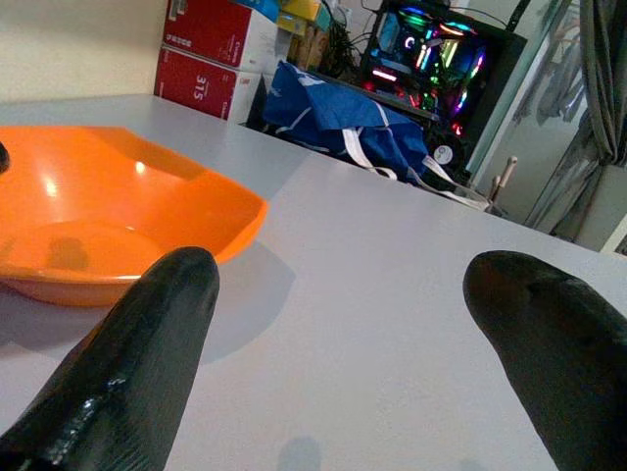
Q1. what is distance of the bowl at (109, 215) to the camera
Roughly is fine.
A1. 29 centimetres.

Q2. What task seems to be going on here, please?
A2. Possibly a tabletop pick-and-place task, though nothing is being held.

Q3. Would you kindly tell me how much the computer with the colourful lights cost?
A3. Sorry, the photo can't show its price.

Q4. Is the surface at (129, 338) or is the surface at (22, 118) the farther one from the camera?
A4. The surface at (22, 118).

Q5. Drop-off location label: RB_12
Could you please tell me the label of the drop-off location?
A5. RB_12

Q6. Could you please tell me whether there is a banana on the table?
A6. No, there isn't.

